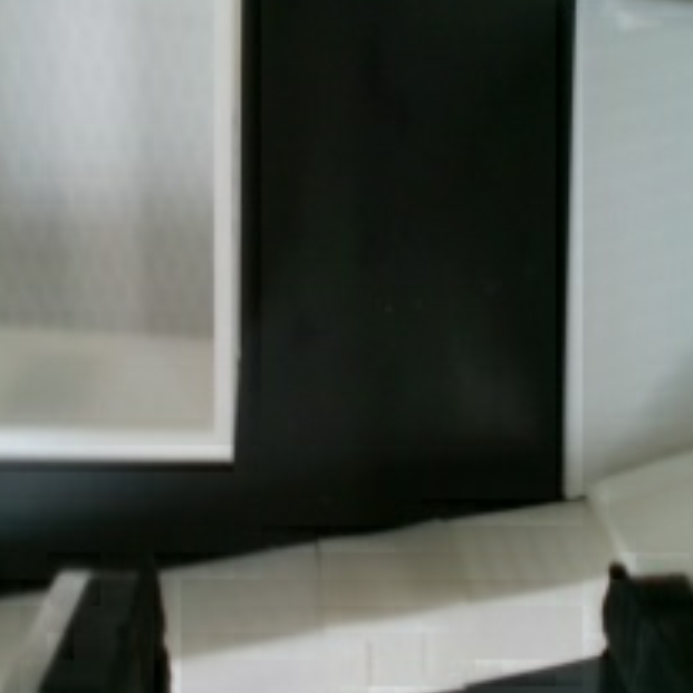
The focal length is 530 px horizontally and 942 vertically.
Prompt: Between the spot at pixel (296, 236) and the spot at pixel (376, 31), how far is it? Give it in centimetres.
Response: roughly 4.7 centimetres

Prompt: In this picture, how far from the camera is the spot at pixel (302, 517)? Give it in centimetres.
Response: About 21.0 centimetres from the camera.

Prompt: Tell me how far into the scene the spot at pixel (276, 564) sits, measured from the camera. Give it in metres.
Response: 0.206 metres from the camera.

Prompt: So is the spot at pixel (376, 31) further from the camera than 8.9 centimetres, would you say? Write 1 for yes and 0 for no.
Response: 1

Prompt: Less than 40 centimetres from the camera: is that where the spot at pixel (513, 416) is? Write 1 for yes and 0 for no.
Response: 1

